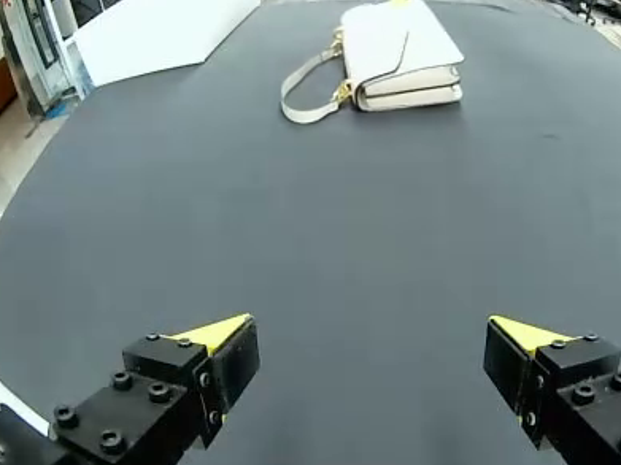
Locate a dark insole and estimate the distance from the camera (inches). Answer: dark insole not found
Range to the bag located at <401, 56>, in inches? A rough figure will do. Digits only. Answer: 14
